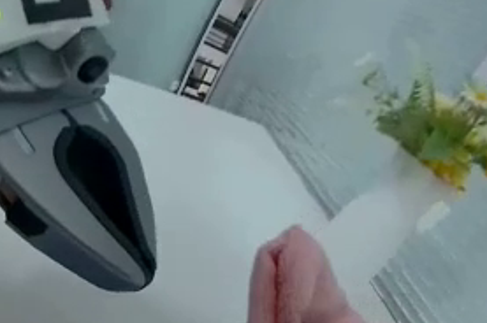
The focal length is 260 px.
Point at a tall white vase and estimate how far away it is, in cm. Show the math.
Location: (366, 234)
Opposite edges: (356, 199), (403, 241)
Apparent size = sqrt((403 - 356)**2 + (241 - 199)**2) = 63 px
True size ~ 7.3 cm
Distance = focal length * true size / apparent size = 260 * 7.3 / 63 = 30.1 cm
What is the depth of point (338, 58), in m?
0.685
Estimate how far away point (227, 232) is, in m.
0.395
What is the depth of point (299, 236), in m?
0.122
